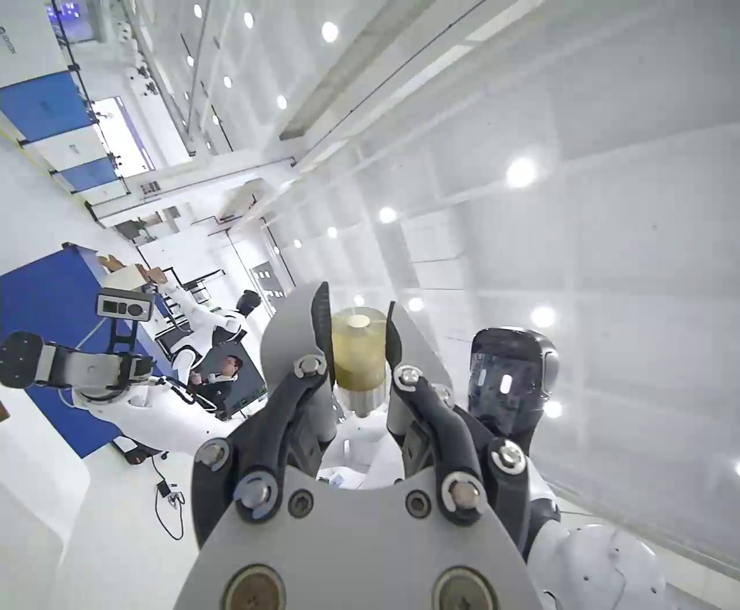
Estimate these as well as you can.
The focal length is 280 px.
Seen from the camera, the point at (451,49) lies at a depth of 259 centimetres.
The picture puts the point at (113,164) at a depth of 472 centimetres.
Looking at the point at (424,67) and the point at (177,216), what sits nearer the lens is the point at (424,67).
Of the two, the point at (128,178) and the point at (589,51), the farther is the point at (128,178).
